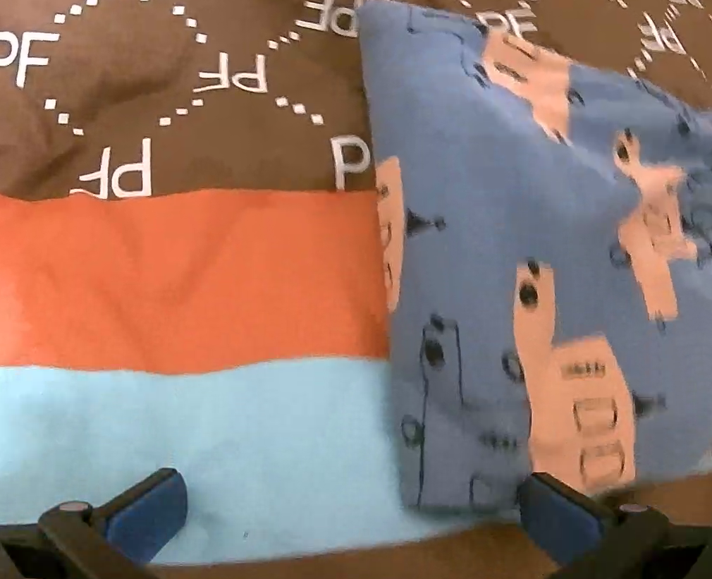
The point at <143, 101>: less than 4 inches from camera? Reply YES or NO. NO.
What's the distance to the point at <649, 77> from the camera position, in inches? That's 9.8 inches.
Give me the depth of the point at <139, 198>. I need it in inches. The camera is 7.3 inches from the point at <139, 198>.
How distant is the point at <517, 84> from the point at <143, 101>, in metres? My estimate is 0.156 metres.
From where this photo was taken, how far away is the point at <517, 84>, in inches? I'd estimate 7.9 inches.
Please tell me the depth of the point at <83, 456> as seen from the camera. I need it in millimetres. The point at <83, 456> sits about 132 millimetres away.
